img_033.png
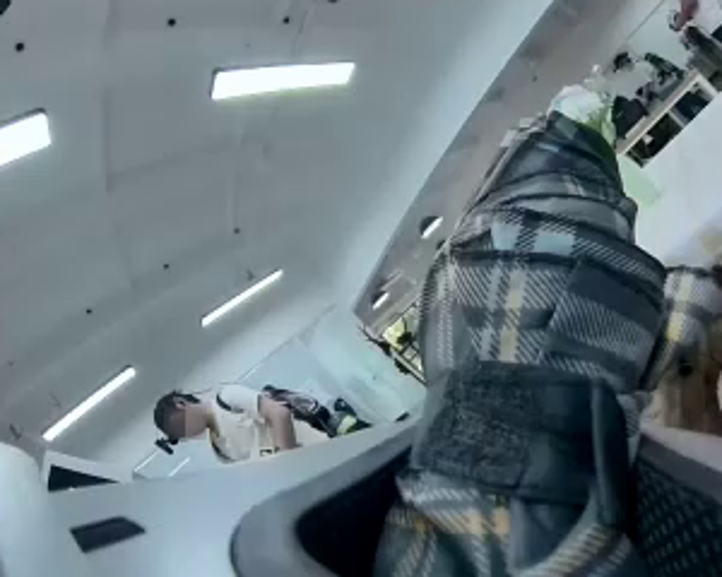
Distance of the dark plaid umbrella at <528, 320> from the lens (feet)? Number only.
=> 0.3
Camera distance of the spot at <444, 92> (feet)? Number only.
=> 11.8
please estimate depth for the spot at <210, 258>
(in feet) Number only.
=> 16.9
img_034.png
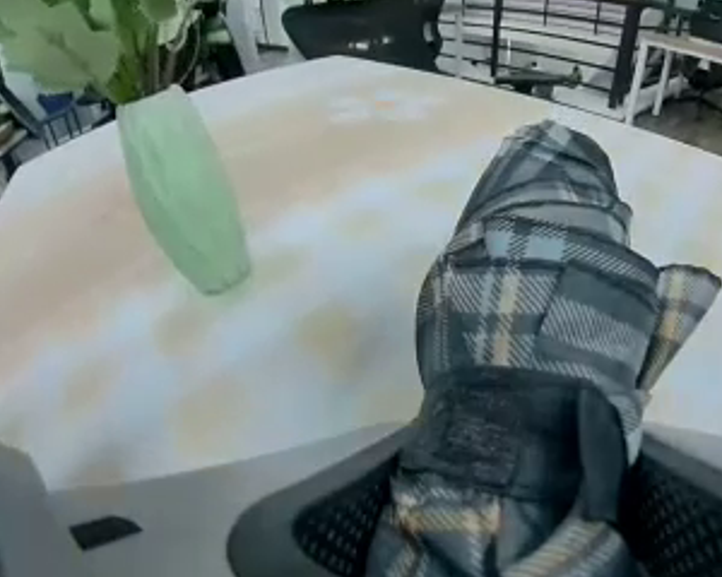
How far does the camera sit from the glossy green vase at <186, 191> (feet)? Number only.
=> 0.7
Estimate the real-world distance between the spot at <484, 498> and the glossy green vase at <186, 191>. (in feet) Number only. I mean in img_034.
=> 0.7
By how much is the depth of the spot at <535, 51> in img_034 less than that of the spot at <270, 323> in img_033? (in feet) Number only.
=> 10.7
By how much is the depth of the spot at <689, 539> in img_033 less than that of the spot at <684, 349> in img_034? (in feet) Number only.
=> 0.3
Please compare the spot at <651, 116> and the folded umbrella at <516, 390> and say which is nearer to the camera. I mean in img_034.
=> folded umbrella at <516, 390>
